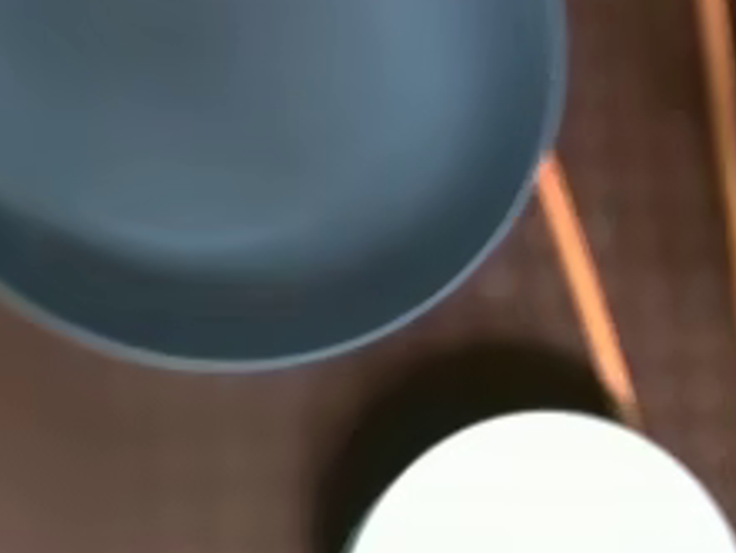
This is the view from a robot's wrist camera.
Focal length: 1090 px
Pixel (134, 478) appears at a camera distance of 0.313m.
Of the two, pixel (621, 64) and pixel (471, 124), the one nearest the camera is pixel (471, 124).
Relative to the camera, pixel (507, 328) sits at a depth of 0.361m.
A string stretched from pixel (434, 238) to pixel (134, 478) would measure 0.113m.
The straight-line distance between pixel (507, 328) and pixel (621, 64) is 0.104m.
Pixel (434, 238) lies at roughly 0.322m from the camera.
